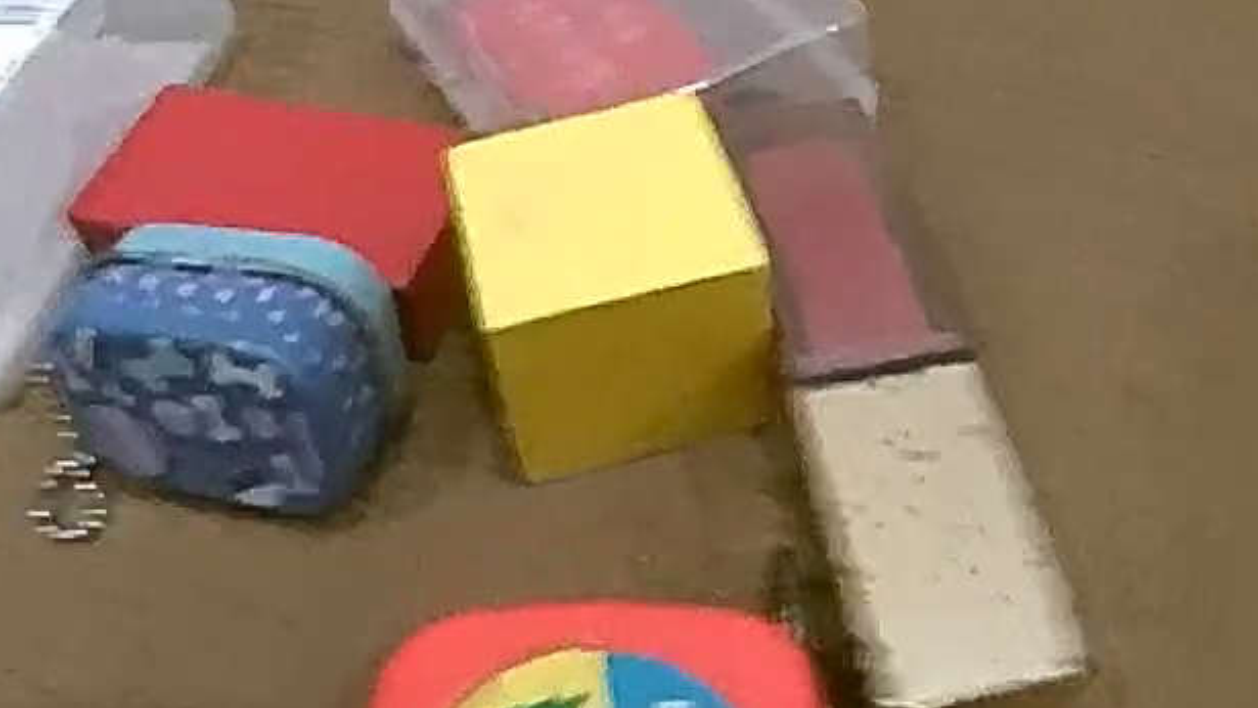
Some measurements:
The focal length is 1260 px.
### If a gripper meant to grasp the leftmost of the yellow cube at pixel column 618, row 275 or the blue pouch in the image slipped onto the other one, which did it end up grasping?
the yellow cube

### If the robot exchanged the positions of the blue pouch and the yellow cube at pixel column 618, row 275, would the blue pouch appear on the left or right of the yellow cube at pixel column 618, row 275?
right

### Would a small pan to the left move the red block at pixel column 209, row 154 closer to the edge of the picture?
no

